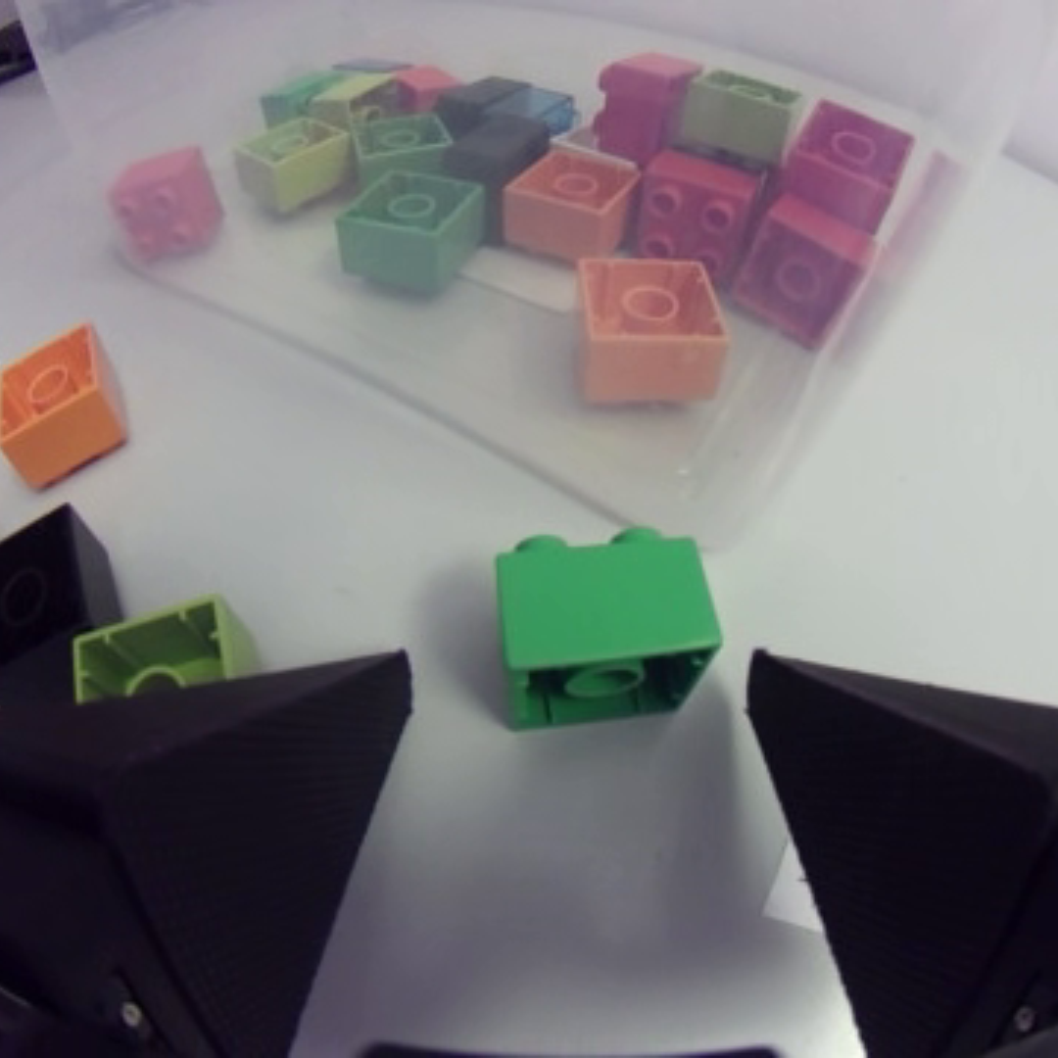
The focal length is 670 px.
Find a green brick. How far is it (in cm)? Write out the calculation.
Pixel: (606, 624)
Opposite edges: (502, 635), (719, 620)
Span in pixels = sqrt((719 - 502)^2 + (635 - 620)^2) = 218 px
Real span: about 3.1 cm
Distance = focal length * real span / span in pixels = 670 * 3.1 / 218 = 9.5 cm
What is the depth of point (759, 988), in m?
0.088
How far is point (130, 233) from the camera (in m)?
0.166
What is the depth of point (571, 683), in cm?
10.4
